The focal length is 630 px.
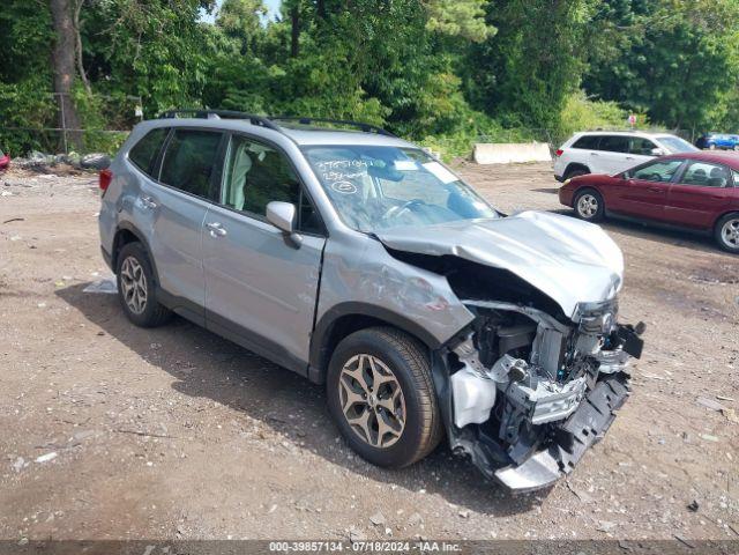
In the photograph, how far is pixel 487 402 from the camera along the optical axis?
3.22 m

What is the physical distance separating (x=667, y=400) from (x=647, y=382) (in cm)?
32

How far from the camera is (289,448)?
12.5ft

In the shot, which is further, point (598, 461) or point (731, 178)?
point (731, 178)

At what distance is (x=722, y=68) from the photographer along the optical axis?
39.3 meters

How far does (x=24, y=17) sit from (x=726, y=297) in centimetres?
1908

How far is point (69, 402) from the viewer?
13.8 ft

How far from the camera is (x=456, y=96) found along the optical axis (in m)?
30.2

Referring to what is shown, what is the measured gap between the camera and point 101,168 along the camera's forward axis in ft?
54.0

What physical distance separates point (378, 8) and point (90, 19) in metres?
10.5

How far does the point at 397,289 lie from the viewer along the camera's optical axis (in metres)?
3.37

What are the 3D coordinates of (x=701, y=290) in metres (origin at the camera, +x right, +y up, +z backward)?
(4.22, -0.17, -7.96)

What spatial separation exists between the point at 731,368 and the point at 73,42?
19000 mm

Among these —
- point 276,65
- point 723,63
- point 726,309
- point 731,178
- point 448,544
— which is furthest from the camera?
point 723,63

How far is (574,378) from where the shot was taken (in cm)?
346

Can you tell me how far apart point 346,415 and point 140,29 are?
1850cm

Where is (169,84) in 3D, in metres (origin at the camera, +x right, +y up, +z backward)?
(-6.37, 6.11, -19.92)

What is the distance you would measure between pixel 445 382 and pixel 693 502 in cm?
159

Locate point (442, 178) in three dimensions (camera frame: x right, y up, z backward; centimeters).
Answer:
(55, 74, -470)

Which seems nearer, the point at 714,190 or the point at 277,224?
the point at 277,224

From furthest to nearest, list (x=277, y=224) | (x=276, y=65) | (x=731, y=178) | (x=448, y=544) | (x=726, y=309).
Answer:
(x=276, y=65)
(x=731, y=178)
(x=726, y=309)
(x=277, y=224)
(x=448, y=544)

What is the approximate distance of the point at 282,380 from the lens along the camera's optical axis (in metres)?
4.68

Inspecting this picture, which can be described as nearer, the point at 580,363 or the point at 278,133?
the point at 580,363
